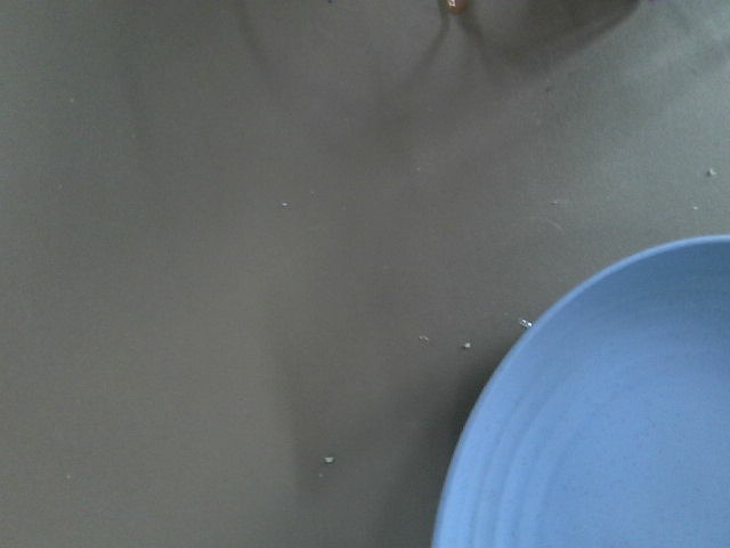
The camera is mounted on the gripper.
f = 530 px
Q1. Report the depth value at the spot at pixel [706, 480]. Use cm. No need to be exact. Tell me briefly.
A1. 19 centimeters, roughly.

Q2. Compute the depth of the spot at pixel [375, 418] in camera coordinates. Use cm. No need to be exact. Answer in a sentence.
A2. It's 18 centimeters away.

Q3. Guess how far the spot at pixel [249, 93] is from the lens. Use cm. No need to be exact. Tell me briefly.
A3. 19 centimeters from the camera.

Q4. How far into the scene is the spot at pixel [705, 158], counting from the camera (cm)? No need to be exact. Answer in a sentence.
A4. The camera is 22 centimeters from the spot at pixel [705, 158].

